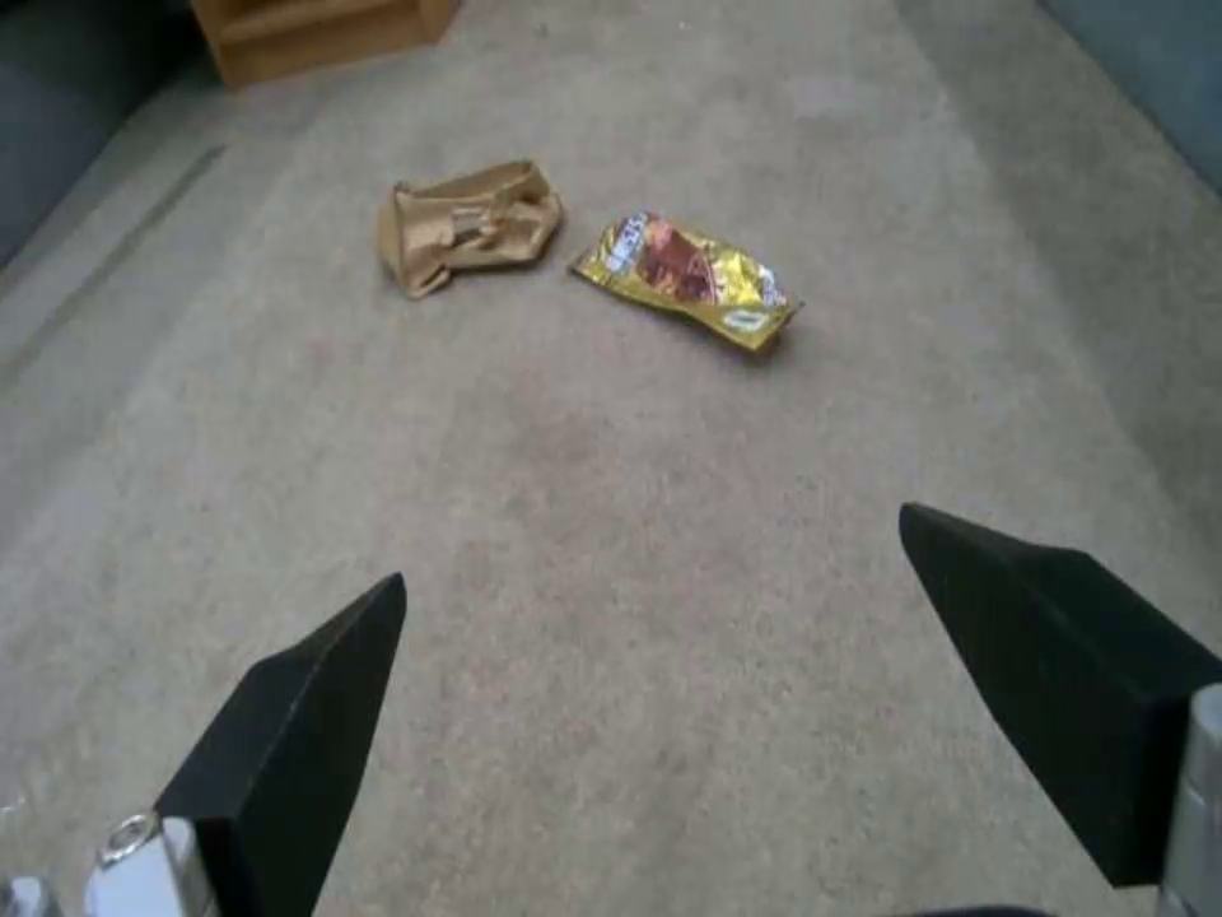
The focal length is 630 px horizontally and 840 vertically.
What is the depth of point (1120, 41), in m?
0.512
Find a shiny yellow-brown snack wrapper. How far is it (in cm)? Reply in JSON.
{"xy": [647, 259], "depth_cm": 50.8}
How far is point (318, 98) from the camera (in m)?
0.950
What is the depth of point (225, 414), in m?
0.519
